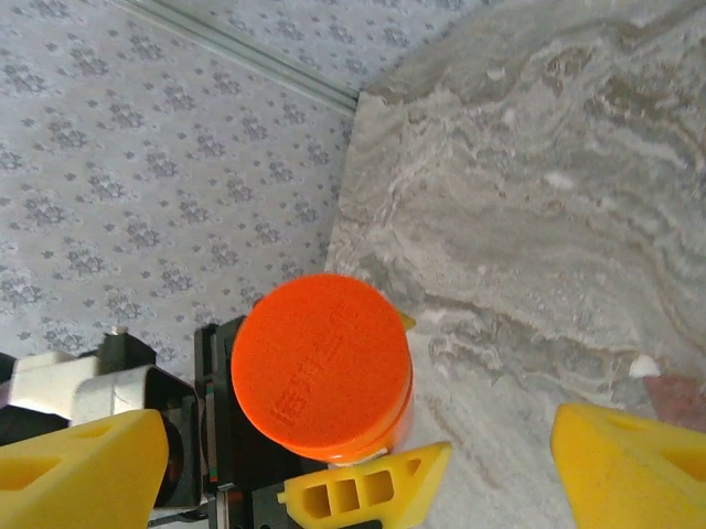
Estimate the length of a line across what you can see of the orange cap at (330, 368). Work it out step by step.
Physical span ≈ 4.3 cm
Edges: (232, 368), (410, 368)
Span in pixels = 410 - 232 = 178 px
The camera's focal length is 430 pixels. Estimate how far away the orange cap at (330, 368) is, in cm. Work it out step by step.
Distance from the camera = focal length · physical span / span in pixels = 430 · 4.3 / 178 = 10.4 cm
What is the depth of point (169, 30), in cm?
69.4
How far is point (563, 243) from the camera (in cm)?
37.9
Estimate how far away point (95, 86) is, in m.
0.640
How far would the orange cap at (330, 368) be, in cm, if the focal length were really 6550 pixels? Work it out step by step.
Distance from the camera = focal length · physical span / span in pixels = 6550 · 4.3 / 178 = 158.2 cm
